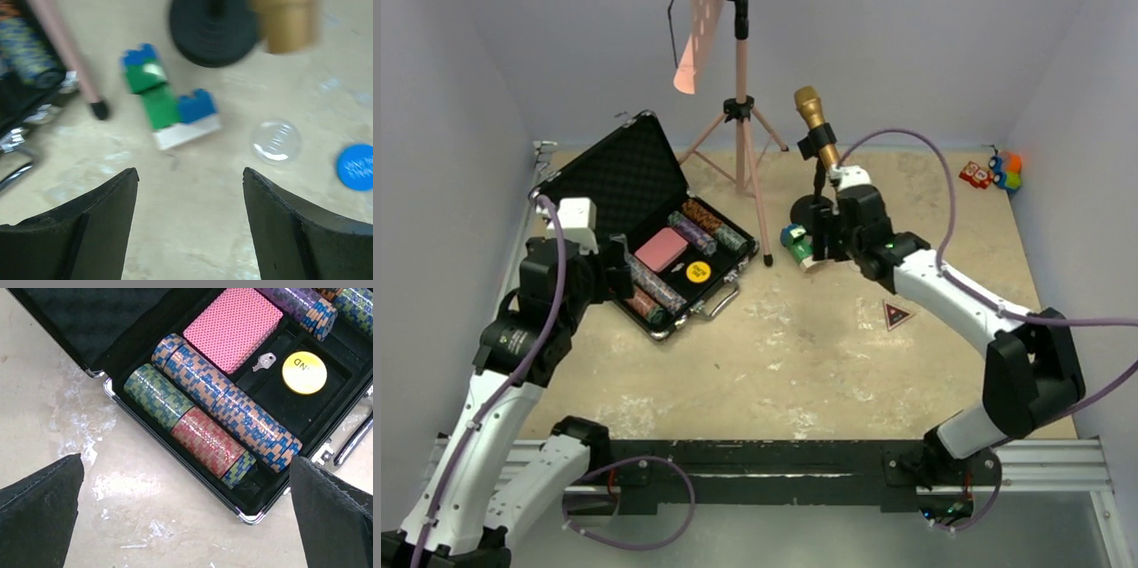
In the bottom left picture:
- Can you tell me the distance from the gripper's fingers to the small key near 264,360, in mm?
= 281
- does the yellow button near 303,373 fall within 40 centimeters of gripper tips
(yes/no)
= Yes
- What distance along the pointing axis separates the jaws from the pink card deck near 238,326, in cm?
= 24.9
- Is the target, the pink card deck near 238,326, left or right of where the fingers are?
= right
